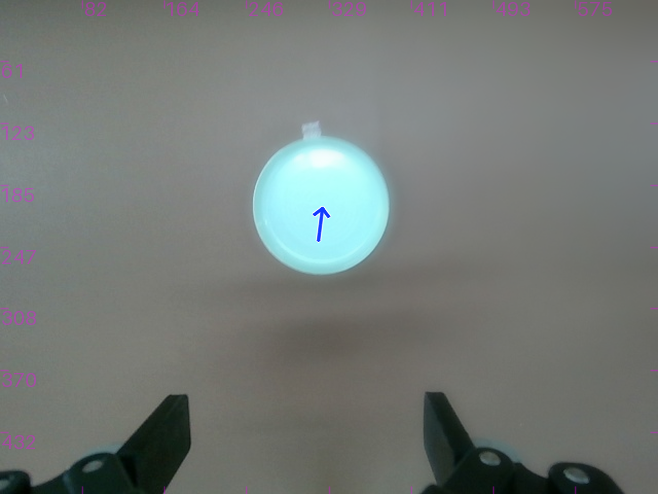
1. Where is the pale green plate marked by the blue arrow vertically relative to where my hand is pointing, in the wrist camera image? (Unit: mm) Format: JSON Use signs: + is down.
{"down_mm": -87}
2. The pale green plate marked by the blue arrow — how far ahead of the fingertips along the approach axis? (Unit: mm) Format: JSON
{"value_mm": 396}
